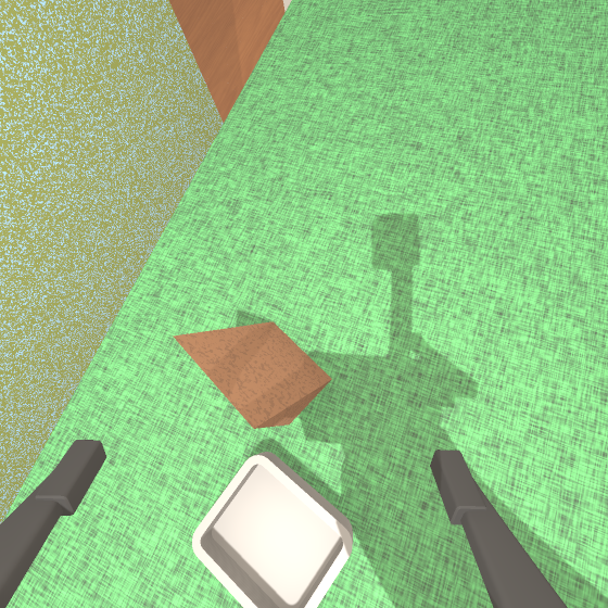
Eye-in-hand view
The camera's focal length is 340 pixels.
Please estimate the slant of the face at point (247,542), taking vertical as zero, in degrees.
90
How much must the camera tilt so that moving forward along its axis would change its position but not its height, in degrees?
70
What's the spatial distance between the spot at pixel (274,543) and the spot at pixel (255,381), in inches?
5.4
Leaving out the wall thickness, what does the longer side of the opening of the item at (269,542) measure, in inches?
3.3
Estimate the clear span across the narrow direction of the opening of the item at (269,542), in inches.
2.8
